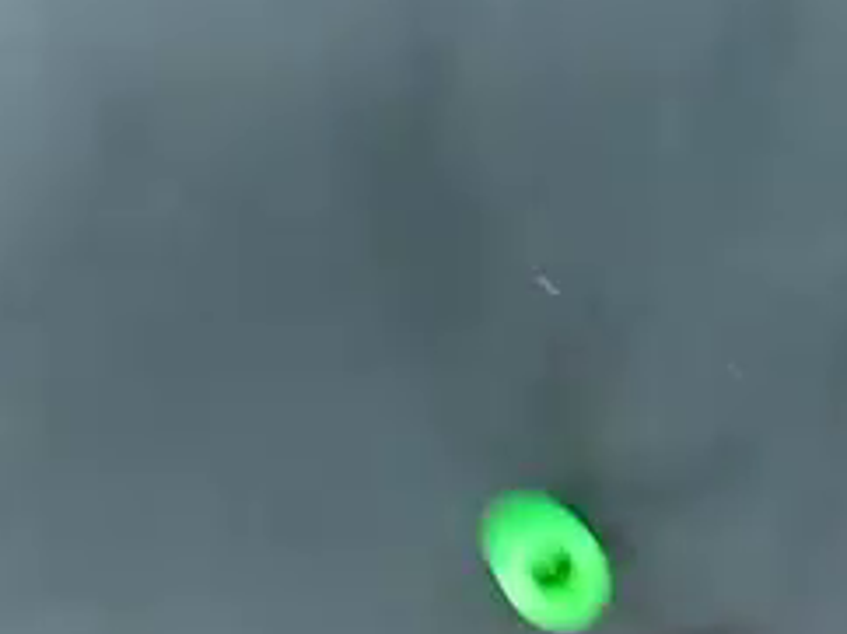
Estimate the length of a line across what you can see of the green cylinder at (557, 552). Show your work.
True size ≈ 2.4 cm
Edge pixels: (500, 591), (591, 531)
Size in the image = sqrt((591 - 500)^2 + (591 - 531)^2) = 109 px
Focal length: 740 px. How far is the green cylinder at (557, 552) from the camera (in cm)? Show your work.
Depth = focal length * true size / size in the image = 740 * 2.4 / 109 = 16.3 cm
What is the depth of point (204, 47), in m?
0.223
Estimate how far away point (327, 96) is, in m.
0.220
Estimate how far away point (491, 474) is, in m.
0.210
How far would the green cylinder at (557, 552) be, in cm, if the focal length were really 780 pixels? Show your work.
Depth = focal length * true size / size in the image = 780 * 2.4 / 109 = 17.2 cm
